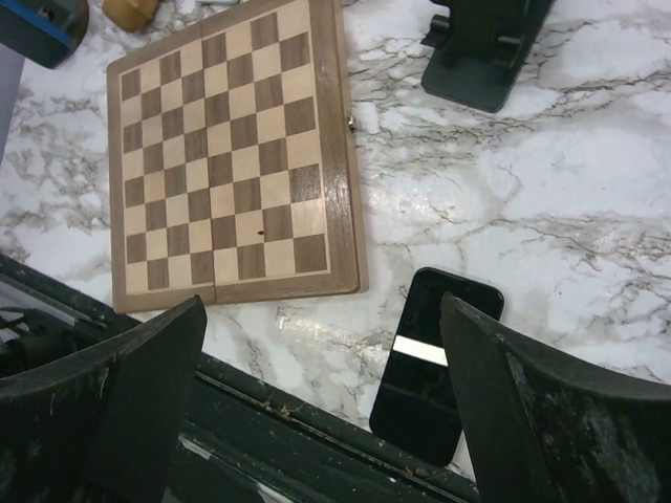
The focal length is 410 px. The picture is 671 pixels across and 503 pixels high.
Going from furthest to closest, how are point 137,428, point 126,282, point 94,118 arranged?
point 94,118 → point 126,282 → point 137,428

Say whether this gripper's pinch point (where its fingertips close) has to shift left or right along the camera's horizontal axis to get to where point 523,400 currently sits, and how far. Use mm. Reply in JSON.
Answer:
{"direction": "right", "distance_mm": 43}

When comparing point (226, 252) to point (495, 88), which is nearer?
point (495, 88)

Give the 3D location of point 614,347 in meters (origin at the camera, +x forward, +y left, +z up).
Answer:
(0.281, -0.191, -0.065)

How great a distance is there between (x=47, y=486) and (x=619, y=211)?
33.5 cm

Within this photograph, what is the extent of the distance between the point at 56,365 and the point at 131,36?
1.754ft

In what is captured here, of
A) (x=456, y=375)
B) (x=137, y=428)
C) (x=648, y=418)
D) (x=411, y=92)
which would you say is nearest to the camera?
(x=648, y=418)

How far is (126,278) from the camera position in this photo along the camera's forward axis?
0.441 meters

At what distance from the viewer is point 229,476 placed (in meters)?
0.398

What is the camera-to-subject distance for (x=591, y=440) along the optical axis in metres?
0.060

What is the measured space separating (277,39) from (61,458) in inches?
15.24

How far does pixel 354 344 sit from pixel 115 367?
280mm

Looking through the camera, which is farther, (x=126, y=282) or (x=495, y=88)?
(x=126, y=282)

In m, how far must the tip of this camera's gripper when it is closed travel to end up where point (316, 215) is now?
0.211

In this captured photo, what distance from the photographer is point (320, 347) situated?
371 mm

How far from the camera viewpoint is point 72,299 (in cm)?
51.2

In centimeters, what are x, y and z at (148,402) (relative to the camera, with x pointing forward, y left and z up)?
(10.5, 4.9, -3.8)

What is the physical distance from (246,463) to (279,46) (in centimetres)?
39.6

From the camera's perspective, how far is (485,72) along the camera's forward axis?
320 millimetres

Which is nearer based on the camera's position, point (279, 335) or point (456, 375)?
point (456, 375)

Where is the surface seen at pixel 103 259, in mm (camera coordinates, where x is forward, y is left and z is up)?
(492, 283, -7)

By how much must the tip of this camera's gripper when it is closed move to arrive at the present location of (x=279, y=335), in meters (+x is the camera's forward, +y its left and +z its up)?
(0.240, 0.049, -0.058)

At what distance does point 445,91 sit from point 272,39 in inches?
6.72

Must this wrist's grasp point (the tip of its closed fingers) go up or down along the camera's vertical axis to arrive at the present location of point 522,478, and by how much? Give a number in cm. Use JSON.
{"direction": "down", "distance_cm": 2.6}

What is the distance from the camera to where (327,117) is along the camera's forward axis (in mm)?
354

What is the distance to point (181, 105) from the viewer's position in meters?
0.421

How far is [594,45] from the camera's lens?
297mm
